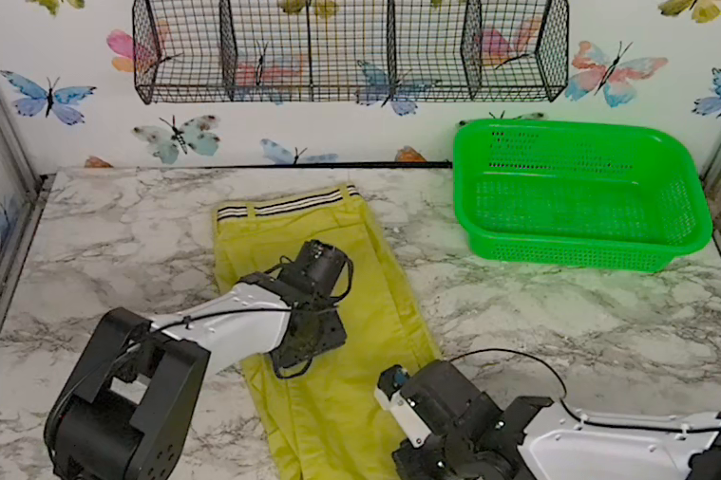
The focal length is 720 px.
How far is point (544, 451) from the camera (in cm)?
61.9
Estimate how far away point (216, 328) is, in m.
0.620
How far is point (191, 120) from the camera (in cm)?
119.6
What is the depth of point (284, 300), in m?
0.732
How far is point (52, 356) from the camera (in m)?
1.018
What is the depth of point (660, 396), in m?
0.982
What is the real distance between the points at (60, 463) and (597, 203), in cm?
94.7
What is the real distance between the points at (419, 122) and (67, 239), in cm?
61.2
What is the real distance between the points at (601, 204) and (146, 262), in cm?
74.9
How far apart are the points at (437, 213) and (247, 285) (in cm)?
52.6
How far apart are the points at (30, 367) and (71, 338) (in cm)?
6.7
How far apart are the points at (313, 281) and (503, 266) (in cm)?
41.3
